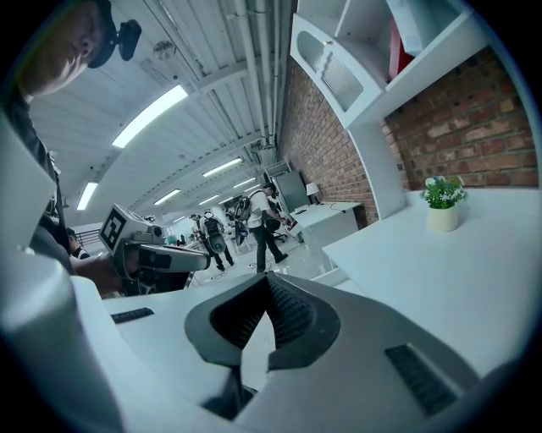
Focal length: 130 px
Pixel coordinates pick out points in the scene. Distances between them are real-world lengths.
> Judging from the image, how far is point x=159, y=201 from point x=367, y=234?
The estimated distance from point x=367, y=234 to point x=159, y=201 is 4.99 meters.
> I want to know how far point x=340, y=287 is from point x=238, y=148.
The direct distance between point x=340, y=287 and point x=238, y=148 works out to 3.41 meters.
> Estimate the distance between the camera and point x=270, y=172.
Point x=270, y=172 lies at roughly 3.17 meters from the camera.
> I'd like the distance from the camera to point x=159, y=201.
From the viewpoint of this photo, point x=159, y=201 is 3.45 meters away.
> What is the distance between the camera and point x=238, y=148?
The range from the camera to point x=238, y=148 is 3.04 meters.
